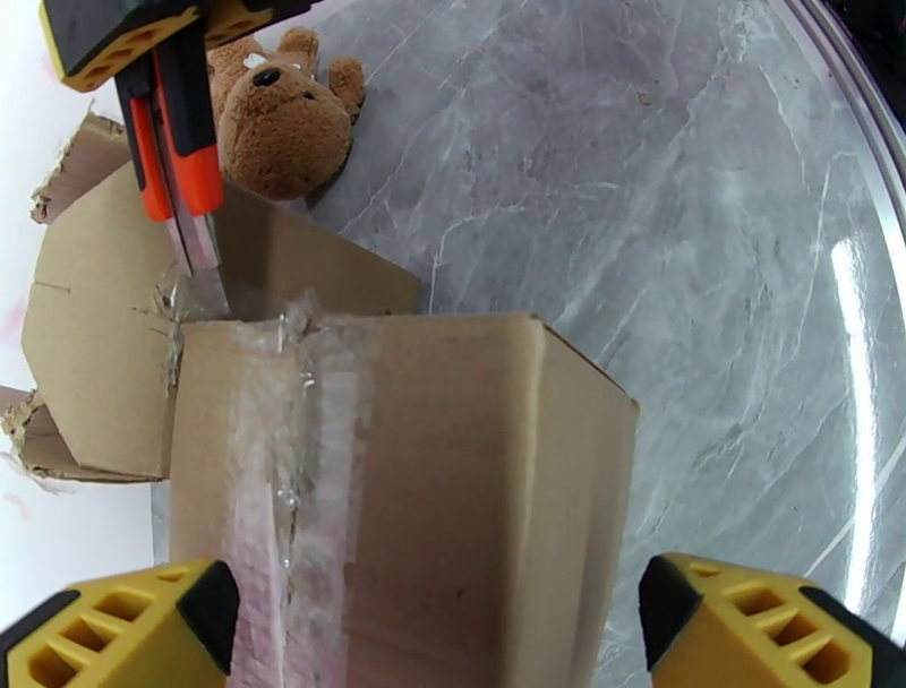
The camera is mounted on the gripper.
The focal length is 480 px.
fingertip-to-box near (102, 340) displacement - left 13.2 cm, then up 2.2 cm, then forward 7.5 cm
